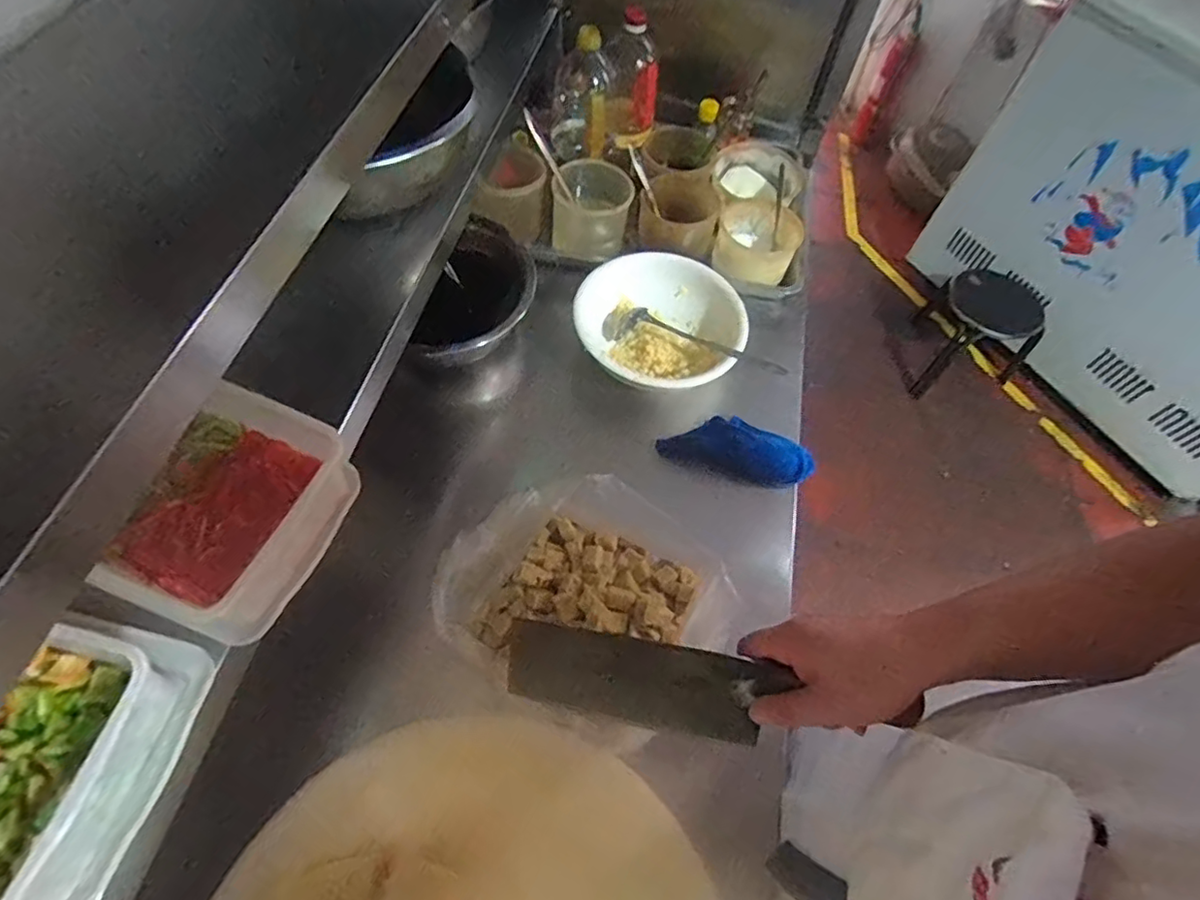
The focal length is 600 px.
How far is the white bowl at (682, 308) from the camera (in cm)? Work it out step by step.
Opposite edges: (573, 320), (749, 321)
True size: about 26.4 cm
Apparent size = sqrt((749 - 573)^2 + (321 - 320)^2) = 176 px
Depth = focal length * true size / apparent size = 600 * 26.4 / 176 = 90.0 cm
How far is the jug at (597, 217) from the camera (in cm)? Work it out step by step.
Opposite edges: (591, 158), (591, 262)
True size: about 17.0 cm
Apparent size = 262 - 158 = 104 px
Depth = focal length * true size / apparent size = 600 * 17.0 / 104 = 98.1 cm
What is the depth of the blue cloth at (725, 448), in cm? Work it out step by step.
Opposite edges: (658, 440), (803, 482)
True size: about 21.5 cm
Apparent size = sqrt((803 - 658)^2 + (482 - 440)^2) = 151 px
Depth = focal length * true size / apparent size = 600 * 21.5 / 151 = 85.4 cm
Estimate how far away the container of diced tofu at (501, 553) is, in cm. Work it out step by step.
Opposite edges: (442, 554), (653, 734)
True size: about 30.3 cm
Apparent size = sqrt((653 - 442)^2 + (734 - 554)^2) = 277 px
Depth = focal length * true size / apparent size = 600 * 30.3 / 277 = 65.6 cm
